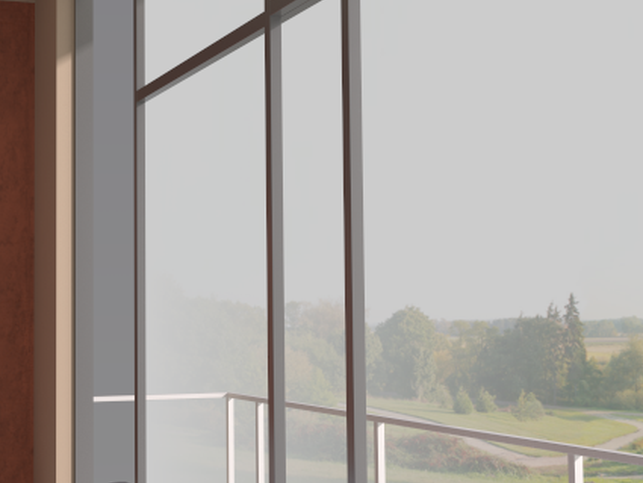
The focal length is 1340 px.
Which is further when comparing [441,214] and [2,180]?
[441,214]

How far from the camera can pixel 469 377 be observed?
75.2 ft

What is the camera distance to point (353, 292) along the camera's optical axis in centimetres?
356

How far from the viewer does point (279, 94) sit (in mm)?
4044

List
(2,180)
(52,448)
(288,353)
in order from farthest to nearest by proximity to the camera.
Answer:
(288,353) → (2,180) → (52,448)

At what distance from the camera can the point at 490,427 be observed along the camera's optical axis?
22.8 meters

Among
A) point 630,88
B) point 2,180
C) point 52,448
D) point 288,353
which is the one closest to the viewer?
point 52,448

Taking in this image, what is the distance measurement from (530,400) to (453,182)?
12.8 ft

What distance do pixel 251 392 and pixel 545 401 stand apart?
5204 millimetres

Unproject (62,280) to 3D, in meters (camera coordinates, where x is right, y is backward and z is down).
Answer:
(-1.26, -6.48, 0.19)

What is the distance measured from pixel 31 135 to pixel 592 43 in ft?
55.5

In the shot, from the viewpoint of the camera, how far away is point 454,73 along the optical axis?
76.3 ft

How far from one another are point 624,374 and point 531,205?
3183mm

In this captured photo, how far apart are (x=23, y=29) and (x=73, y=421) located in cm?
211

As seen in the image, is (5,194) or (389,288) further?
(389,288)

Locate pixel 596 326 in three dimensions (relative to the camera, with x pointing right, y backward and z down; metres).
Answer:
(4.55, -22.36, 1.40)

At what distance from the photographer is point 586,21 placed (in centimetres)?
2265

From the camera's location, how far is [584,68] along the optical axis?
74.2ft

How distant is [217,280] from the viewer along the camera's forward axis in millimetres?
24353

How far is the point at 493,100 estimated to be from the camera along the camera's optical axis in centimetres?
2303

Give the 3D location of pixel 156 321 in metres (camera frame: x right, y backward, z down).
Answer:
(-3.04, -24.66, 1.48)

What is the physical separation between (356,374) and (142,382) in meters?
2.21

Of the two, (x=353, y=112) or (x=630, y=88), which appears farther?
(x=630, y=88)
